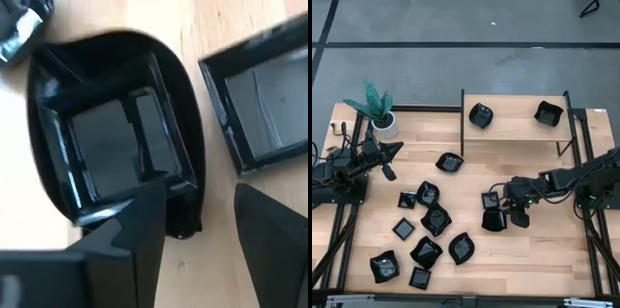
Q: How far forward, along the gripper's axis, is the rounded plate seen at (107,56) from the tips of the jaws (centimeters)? A rough figure will do.
A: 3
Q: How far must the end effector move forward until its tips are level with the square plate seen at (296,89) (centimeters)? A rough figure will do.
A: 4
Q: Where does the square plate seen at (296,89) sit laterally compared with the fingertips (centimeters)? A rough figure will do. Use signs: + is left.
A: -5
Q: Vertically, in the gripper's view, how far is the square plate seen at (296,89) from the jaws' center line (centimeters)? A rough figure will do. Use signs: + is down.
A: -4
Q: Up or down relative to the camera picture to get the arm pointing at the rounded plate seen at (107,56)?
A: up
Q: Tell me the sideways offset of the rounded plate seen at (107,56) relative to the end effector. Answer in centimeters. A rough figure will do. Count left as positive.
A: 4
